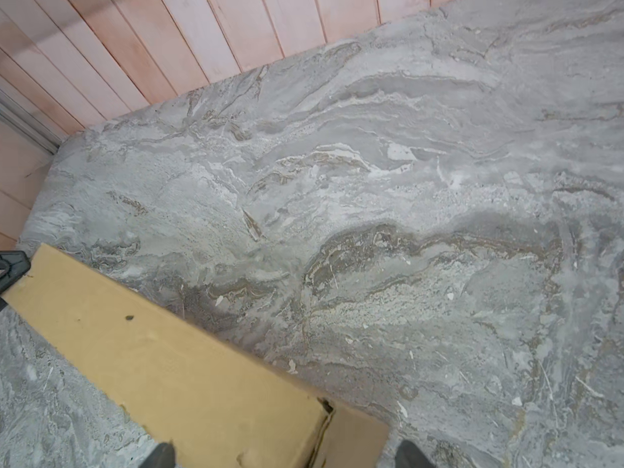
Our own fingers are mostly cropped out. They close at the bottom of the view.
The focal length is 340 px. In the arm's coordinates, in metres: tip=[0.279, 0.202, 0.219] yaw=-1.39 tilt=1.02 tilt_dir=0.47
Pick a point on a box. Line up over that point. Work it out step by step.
Box: pixel (180, 371)
Going straight down, the gripper lands at: (391, 458)
Offset right in the image ≈ -0.073 m
Offset up in the image ≈ 0.038 m
Image right, in the arm's axes = (cos(yaw), sin(yaw)) = (cos(-1.39), sin(-1.39)) = (0.180, -0.984)
Image up, in the arm's axes = (-sin(yaw), cos(yaw)) = (0.984, 0.180)
Move = offset right × image right + offset up × image up = -0.073 × (0.180, -0.984) + 0.038 × (0.984, 0.180) = (0.024, 0.079) m
Target = tip + move = (0.279, 0.202) + (0.024, 0.079) = (0.303, 0.281) m
Distance to move = √(0.024² + 0.079²) = 0.083 m
Lined up to begin with (within 0.02 m)? 0.083 ≥ 0.02, so no
